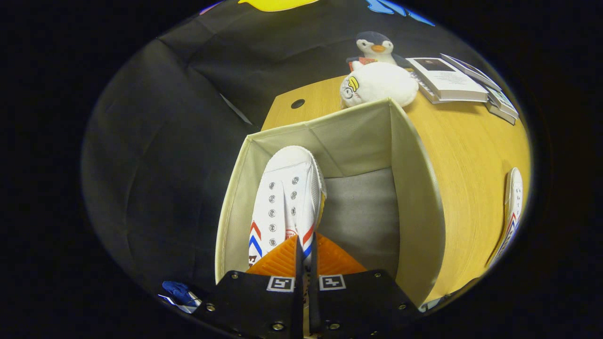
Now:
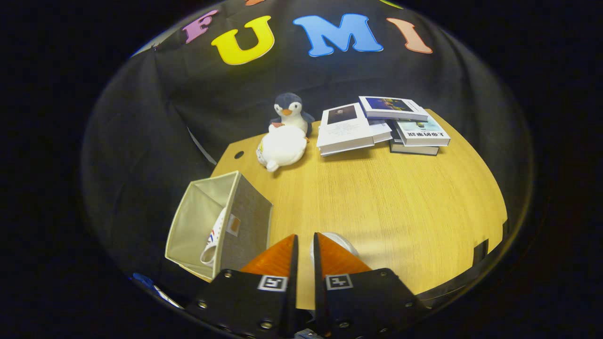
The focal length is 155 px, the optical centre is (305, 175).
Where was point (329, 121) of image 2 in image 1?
[426, 68]
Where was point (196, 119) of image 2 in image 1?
[226, 76]
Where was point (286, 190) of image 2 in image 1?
hidden
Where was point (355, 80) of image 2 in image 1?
[422, 37]
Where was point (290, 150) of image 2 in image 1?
[404, 89]
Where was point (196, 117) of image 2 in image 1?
[226, 73]
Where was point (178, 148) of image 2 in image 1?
[205, 112]
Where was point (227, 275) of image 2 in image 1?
on the gripper
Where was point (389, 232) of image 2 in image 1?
out of view
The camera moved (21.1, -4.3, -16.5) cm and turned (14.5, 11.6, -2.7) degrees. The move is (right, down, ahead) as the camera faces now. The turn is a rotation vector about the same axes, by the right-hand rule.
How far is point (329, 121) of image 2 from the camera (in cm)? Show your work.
Same point in image 1: (426, 68)
Lens distortion: too large to triangulate
Estimated depth: about 53.0 cm
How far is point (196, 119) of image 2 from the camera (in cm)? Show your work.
Same point in image 1: (226, 76)
Lens distortion: too large to triangulate
Estimated depth: about 75.8 cm
